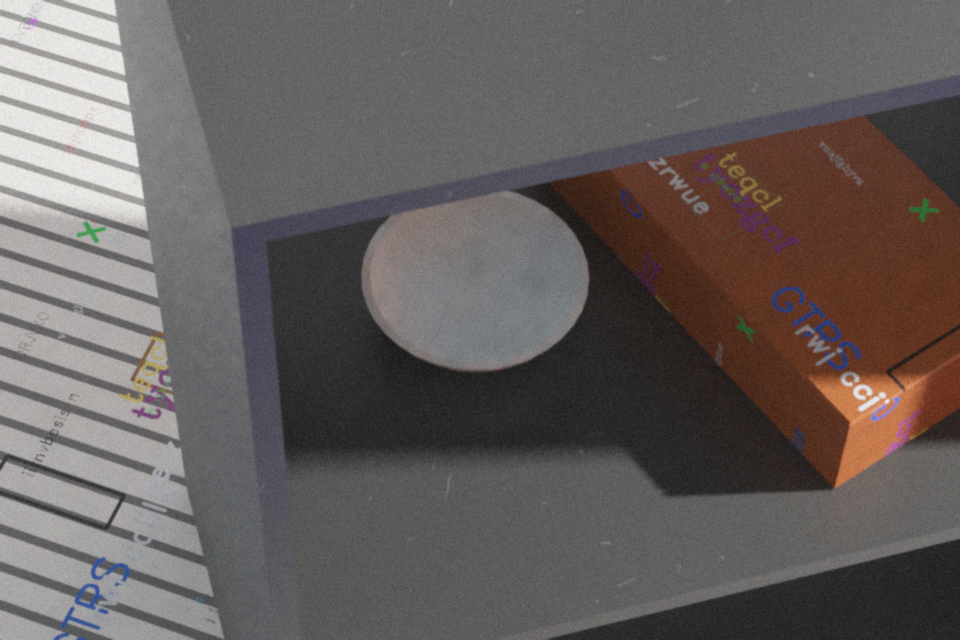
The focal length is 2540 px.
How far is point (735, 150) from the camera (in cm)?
86.7
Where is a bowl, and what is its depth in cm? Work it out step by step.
Location: (476, 281)
Opposite edges: (369, 308), (586, 262)
Size in the image = √((586 − 369)² + (308 − 262)²) = 222 px
True size ≈ 7.6 cm
Distance from the camera = focal length × true size / size in the image = 2540 × 7.6 / 222 = 87.0 cm
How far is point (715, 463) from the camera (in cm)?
84.0
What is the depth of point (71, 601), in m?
1.083
